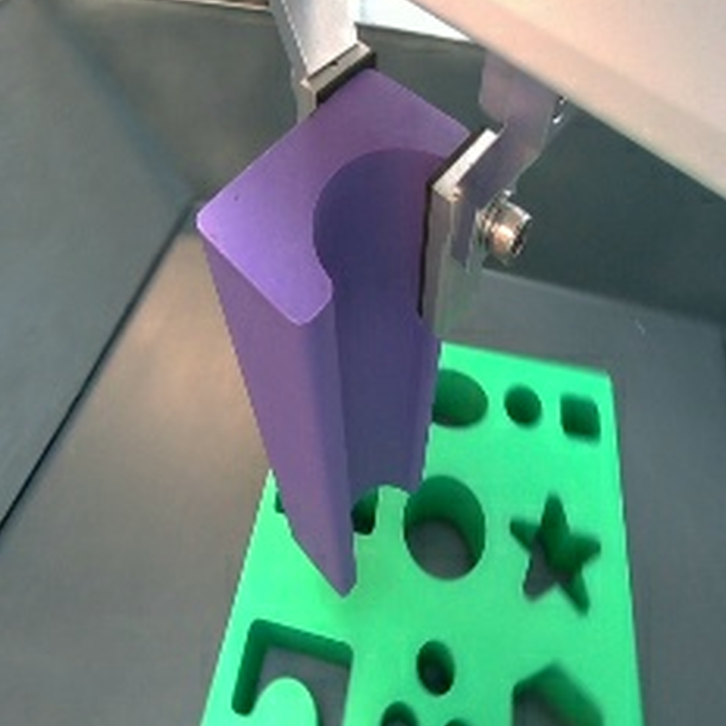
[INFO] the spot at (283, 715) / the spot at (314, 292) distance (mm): 227
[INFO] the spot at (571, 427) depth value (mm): 369
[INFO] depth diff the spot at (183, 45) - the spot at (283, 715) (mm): 191
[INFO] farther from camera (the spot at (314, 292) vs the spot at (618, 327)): spot at (618, 327)
